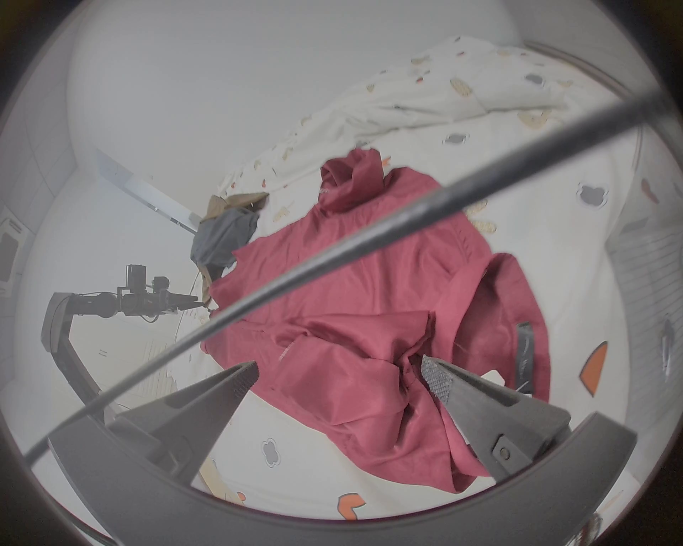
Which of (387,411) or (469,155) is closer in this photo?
(387,411)

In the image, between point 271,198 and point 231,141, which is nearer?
point 271,198

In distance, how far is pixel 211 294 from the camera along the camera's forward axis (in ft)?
1.556

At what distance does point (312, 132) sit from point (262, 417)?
684 millimetres

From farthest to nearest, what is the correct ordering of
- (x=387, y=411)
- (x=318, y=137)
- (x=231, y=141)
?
(x=231, y=141), (x=318, y=137), (x=387, y=411)

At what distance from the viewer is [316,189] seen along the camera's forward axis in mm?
450

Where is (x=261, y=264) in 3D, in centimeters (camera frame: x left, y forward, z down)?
(18.0, 39.7, -2.2)

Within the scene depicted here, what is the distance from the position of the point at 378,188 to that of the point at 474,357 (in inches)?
10.16

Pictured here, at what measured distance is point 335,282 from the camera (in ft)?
0.839

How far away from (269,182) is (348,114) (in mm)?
504

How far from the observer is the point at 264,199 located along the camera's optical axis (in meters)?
0.679

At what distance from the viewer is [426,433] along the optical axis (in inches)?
3.97

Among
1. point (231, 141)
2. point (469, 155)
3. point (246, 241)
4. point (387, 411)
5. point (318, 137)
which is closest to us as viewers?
point (387, 411)

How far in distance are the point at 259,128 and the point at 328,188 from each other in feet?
3.318

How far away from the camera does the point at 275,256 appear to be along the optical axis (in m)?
0.375

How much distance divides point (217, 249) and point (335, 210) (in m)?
0.477

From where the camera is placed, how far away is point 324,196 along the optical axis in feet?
0.892

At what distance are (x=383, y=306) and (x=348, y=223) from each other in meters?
0.151

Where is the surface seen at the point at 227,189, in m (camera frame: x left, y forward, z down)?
(0.763, 1.054, -0.565)

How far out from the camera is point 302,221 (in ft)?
1.190

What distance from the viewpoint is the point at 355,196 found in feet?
0.881

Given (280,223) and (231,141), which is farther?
(231,141)

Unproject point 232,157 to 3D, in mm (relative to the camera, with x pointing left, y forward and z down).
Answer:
(771, 1054, -821)
